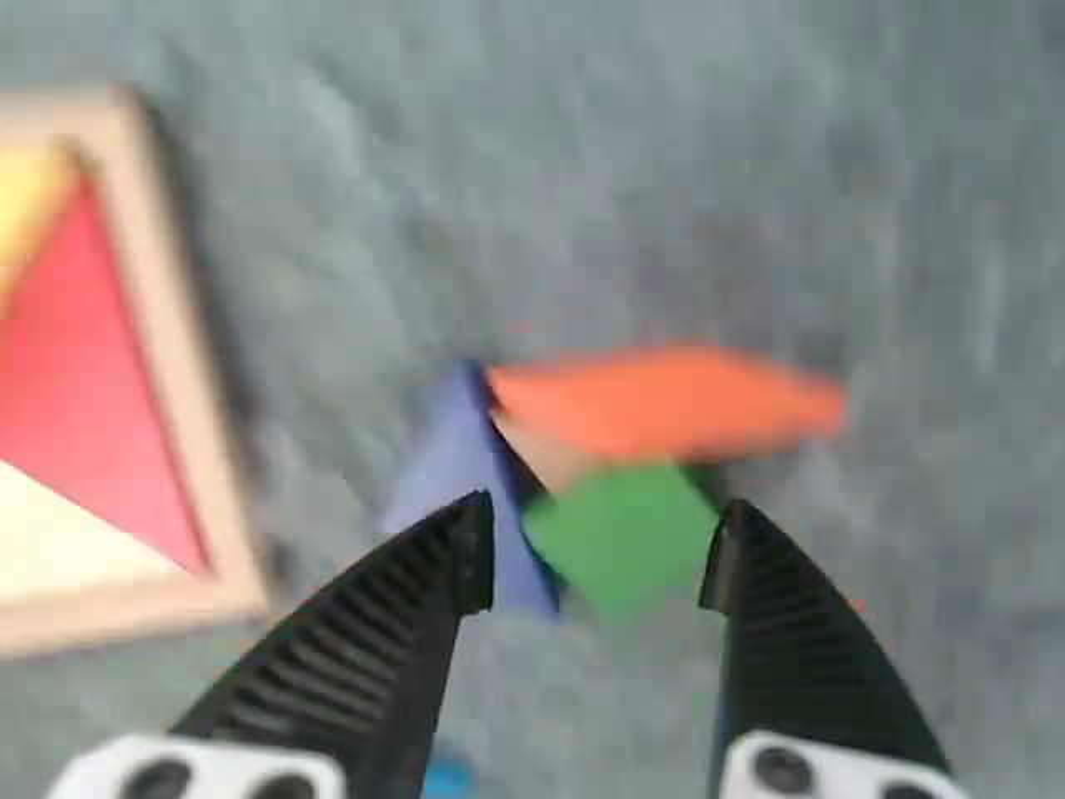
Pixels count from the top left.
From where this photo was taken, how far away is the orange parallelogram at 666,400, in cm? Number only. 15.9
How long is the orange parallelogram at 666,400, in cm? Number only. 7.2
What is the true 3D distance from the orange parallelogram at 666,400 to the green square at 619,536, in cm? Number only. 3.2
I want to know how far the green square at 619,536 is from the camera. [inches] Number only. 6.5
